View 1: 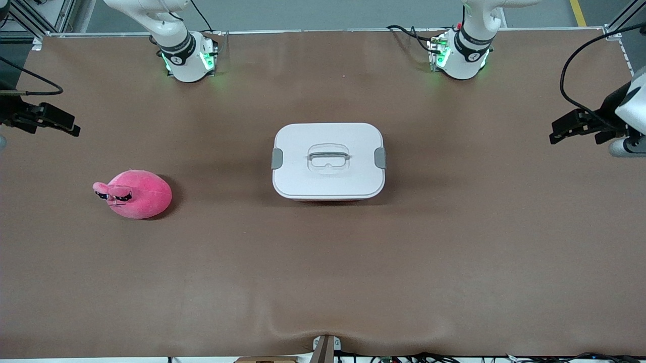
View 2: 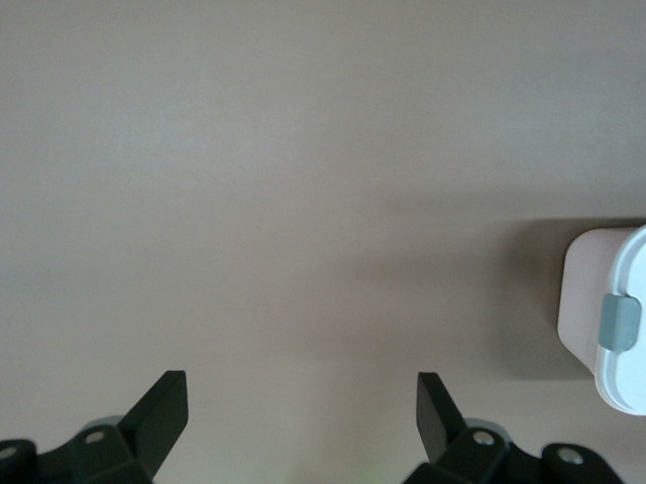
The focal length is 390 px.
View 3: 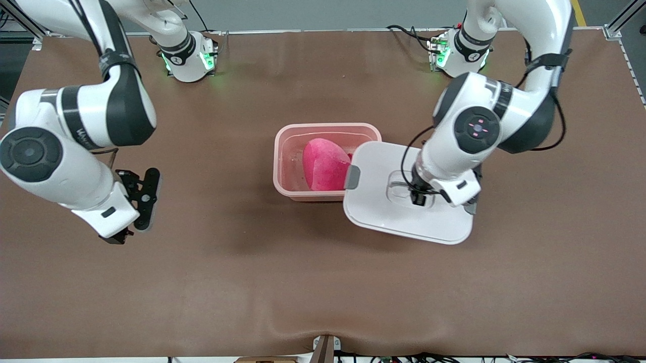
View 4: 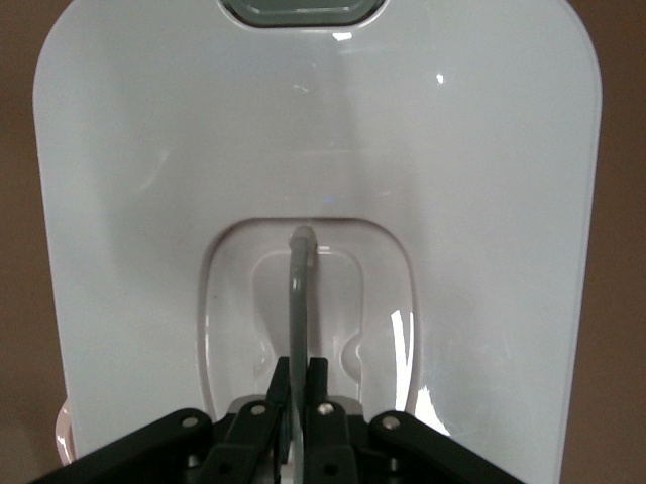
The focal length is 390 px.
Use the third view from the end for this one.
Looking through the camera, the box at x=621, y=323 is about 43.4 centimeters away.
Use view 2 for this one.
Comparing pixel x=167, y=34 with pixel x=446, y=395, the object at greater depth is pixel x=167, y=34.
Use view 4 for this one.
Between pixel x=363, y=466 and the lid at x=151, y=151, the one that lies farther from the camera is the lid at x=151, y=151.
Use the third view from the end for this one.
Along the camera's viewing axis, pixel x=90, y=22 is 51.5 centimeters out.
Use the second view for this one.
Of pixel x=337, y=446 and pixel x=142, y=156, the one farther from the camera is pixel x=337, y=446.
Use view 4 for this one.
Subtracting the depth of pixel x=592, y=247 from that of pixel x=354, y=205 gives -20.4 centimeters.
